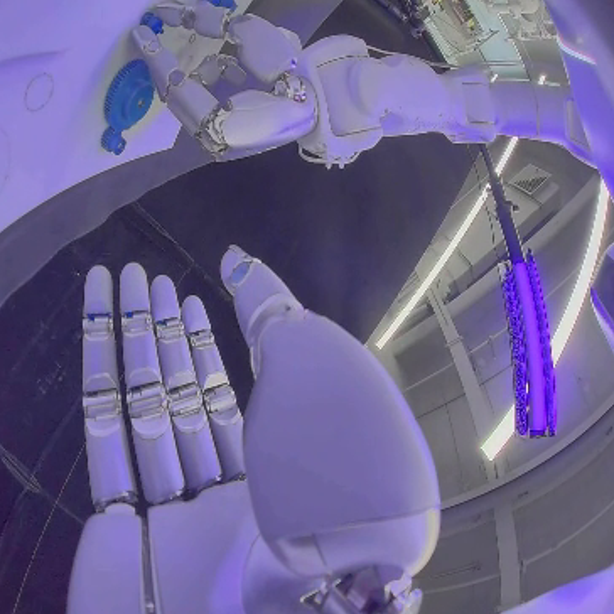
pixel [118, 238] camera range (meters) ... 0.573
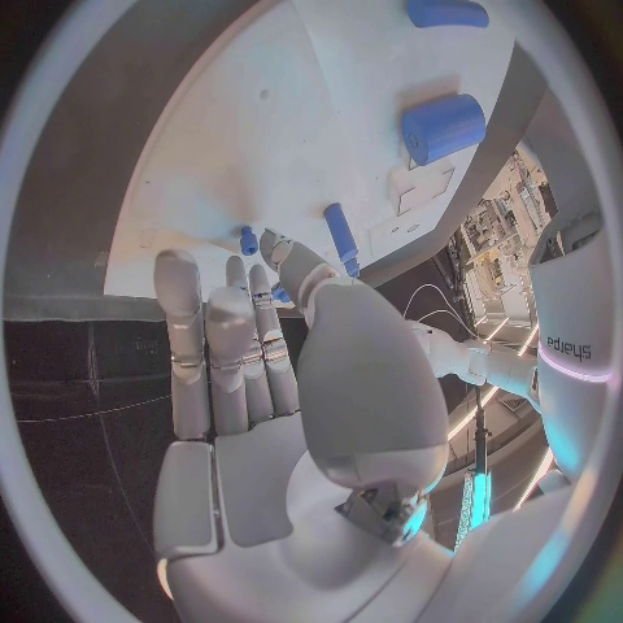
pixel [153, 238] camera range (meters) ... 0.104
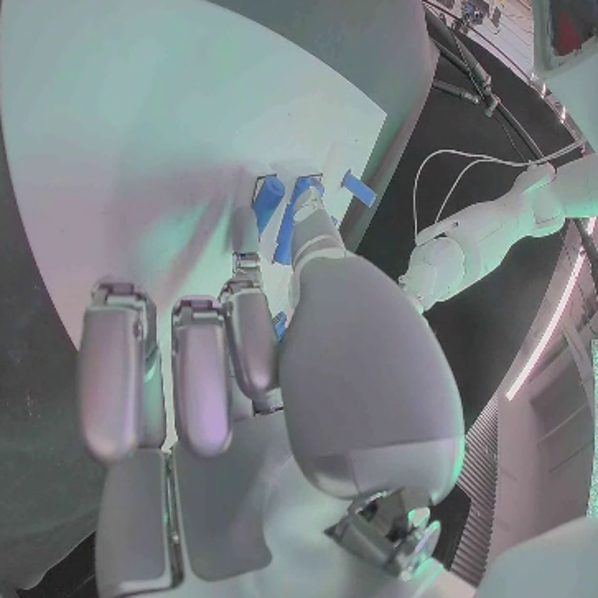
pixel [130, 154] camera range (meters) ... 0.065
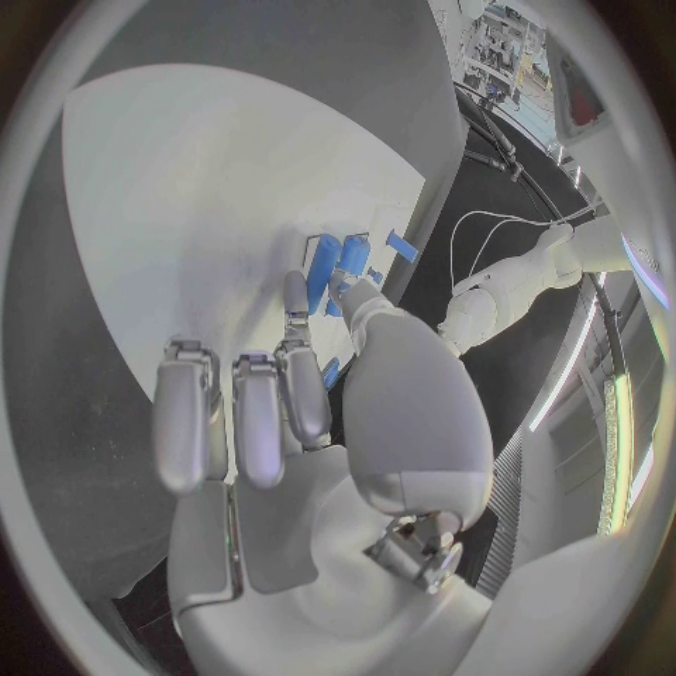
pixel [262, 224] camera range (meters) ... 0.097
